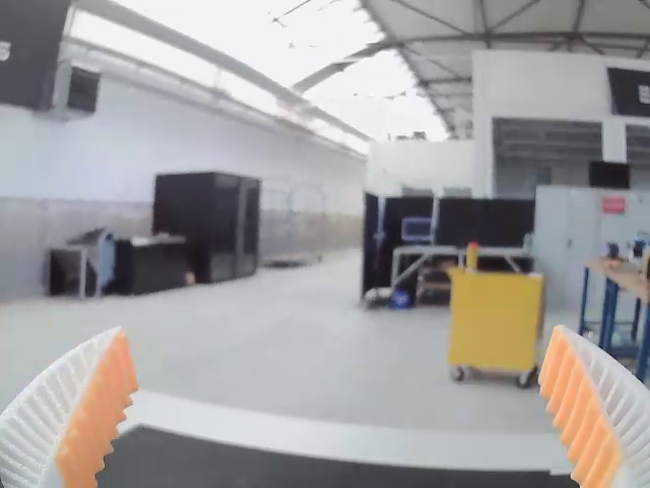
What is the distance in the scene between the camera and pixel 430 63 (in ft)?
24.890

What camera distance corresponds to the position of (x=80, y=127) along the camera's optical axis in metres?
5.121

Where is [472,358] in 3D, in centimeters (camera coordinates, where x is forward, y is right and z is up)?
(394.7, 102.6, -74.9)

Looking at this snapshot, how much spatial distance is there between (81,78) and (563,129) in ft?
18.553

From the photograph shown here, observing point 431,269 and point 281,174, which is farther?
point 281,174

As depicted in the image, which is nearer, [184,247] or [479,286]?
[479,286]

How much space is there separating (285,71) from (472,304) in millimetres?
5083

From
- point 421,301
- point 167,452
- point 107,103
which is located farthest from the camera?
point 421,301

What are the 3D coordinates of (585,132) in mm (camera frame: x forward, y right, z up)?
(6296, 3215, 1571)

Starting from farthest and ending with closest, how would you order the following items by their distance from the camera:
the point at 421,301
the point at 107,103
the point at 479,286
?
the point at 421,301 → the point at 107,103 → the point at 479,286

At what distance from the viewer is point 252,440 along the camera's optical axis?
114.5cm

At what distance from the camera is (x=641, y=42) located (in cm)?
581.6

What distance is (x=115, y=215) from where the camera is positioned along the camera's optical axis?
575.5cm

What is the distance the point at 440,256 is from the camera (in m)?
6.490

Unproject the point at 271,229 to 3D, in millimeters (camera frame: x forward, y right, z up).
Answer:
(8179, -890, 393)

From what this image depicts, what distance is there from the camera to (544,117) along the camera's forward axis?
6429 mm

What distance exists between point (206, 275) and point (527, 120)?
4461 mm

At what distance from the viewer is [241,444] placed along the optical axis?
1.116 meters

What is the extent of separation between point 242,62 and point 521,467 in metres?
6.648

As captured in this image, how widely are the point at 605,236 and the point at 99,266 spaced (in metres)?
5.742

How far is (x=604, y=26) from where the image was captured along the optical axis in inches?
224.30

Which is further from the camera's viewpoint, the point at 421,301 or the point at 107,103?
the point at 421,301

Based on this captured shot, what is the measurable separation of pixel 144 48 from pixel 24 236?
2495 mm
